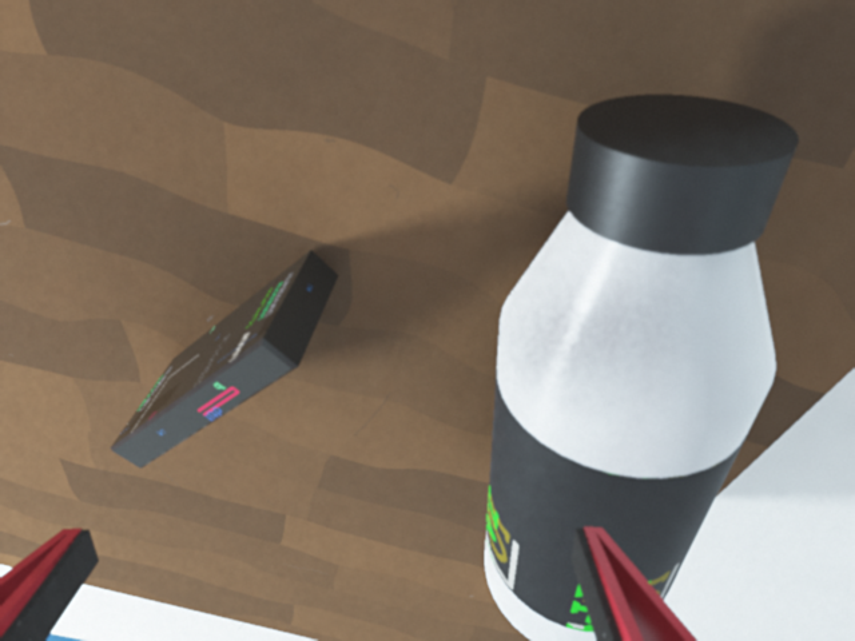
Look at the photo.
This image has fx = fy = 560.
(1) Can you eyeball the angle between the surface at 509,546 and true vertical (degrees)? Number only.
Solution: 38
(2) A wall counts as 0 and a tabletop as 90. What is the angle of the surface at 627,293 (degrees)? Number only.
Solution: 56
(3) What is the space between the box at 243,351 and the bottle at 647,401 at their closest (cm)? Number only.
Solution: 3.9
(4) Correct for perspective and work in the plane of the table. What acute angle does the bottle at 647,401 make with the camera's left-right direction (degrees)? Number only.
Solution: 88
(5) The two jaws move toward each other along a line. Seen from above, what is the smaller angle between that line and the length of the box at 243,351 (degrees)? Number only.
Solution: 41
